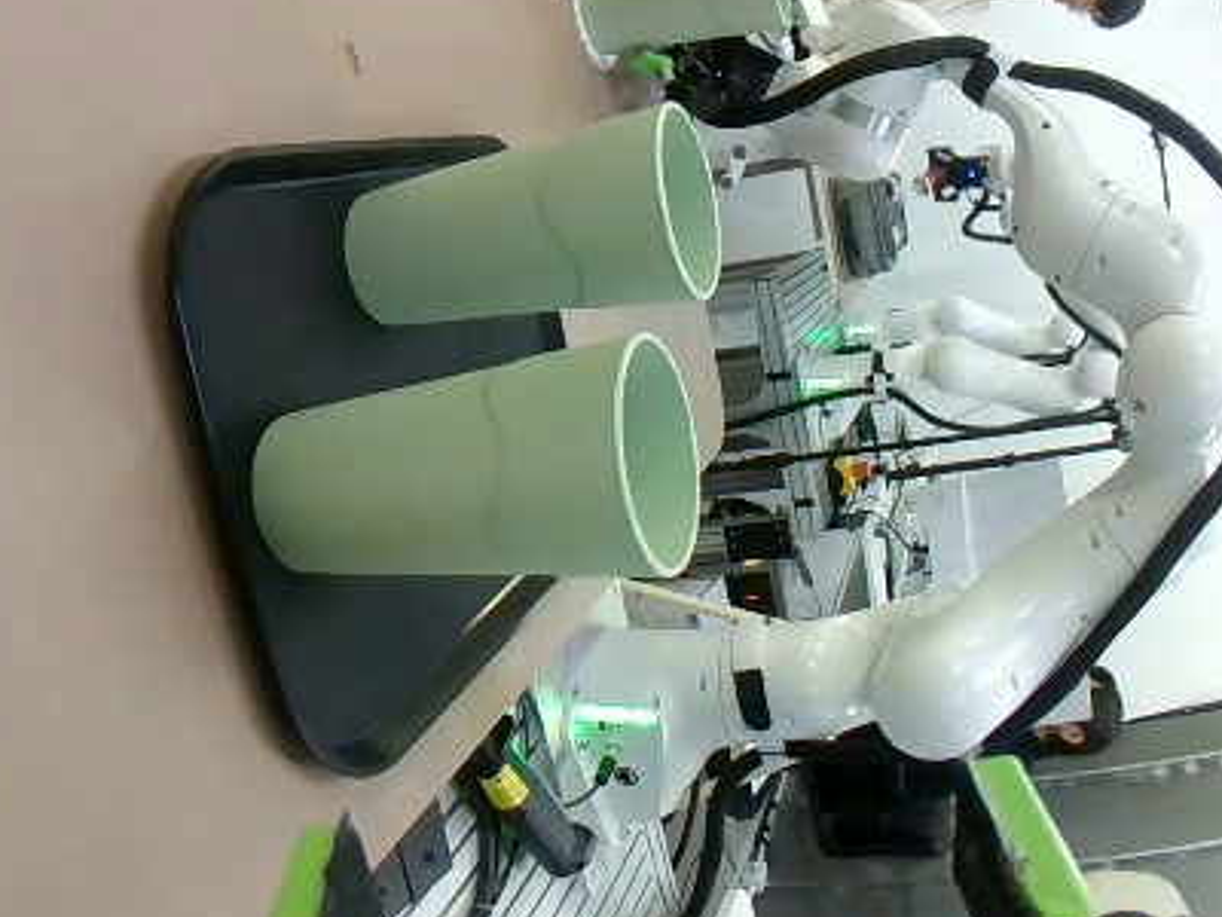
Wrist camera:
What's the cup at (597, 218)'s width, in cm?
about 6.7 centimeters

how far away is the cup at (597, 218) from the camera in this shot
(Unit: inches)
about 16.6 inches

